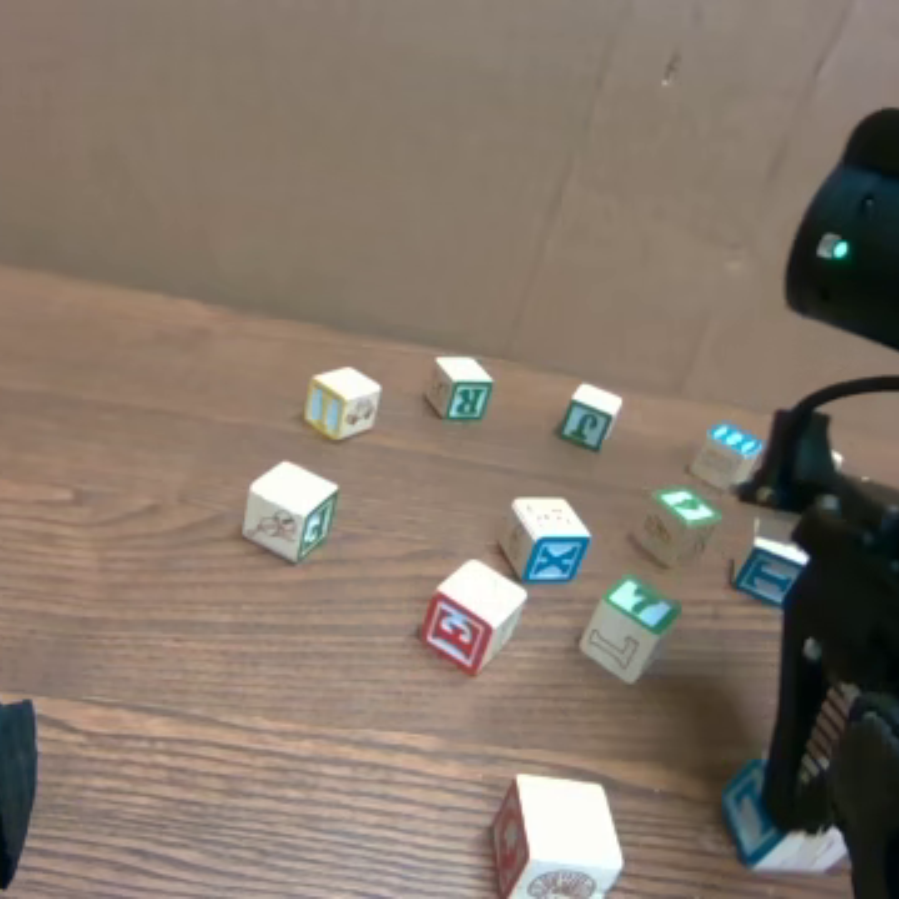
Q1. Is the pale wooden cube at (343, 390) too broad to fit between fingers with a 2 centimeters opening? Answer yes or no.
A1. yes

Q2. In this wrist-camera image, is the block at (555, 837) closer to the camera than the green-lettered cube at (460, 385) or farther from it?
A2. closer

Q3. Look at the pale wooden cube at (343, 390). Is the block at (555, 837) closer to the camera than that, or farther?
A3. closer

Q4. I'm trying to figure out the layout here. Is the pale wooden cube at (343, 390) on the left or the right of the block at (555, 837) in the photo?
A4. left

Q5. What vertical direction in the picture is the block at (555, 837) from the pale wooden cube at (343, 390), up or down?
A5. down

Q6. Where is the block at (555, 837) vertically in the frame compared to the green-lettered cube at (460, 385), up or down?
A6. down

